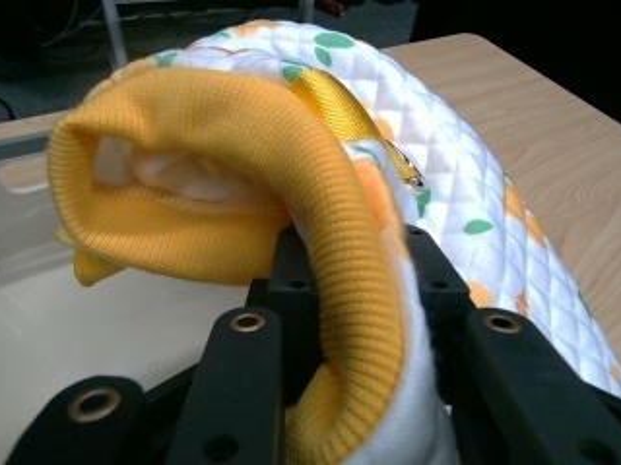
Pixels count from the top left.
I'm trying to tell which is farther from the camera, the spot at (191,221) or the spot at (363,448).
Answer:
The spot at (191,221).
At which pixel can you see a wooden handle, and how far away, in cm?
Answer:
Can't see any wooden handle.
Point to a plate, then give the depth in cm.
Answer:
Not in the image.
